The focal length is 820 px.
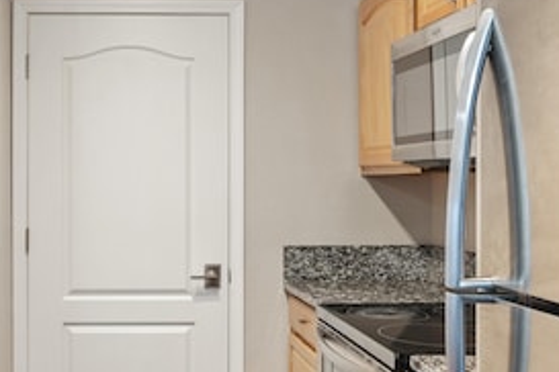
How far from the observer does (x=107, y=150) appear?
3.42m

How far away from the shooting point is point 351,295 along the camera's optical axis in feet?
10.0

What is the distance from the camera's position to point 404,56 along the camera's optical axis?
9.32ft

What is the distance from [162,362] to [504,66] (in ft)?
8.60

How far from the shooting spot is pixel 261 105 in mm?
3533

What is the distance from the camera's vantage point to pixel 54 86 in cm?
337

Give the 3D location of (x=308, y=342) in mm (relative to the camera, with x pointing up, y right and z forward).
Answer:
(-597, 102, 3195)

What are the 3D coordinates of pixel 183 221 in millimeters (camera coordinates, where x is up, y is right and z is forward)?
(-152, -410, 3487)

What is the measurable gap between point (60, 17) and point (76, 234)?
915 mm

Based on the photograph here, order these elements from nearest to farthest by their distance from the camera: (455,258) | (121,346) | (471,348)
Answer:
(455,258) → (471,348) → (121,346)

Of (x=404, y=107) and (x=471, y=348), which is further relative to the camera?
(x=404, y=107)

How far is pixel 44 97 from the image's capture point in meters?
3.36

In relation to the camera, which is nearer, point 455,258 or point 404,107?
point 455,258

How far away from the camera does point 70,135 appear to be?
3.39m

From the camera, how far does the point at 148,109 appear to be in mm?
3464

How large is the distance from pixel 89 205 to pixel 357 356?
1491 millimetres

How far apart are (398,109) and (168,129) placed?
1022 millimetres

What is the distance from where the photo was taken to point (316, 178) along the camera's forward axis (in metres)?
3.57

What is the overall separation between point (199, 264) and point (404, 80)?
3.92ft

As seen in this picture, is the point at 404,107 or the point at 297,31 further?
the point at 297,31

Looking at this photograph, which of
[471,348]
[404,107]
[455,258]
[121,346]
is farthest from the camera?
[121,346]

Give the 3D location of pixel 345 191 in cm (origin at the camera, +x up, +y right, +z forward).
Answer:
(-2, 26, 358)

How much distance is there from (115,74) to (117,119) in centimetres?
19
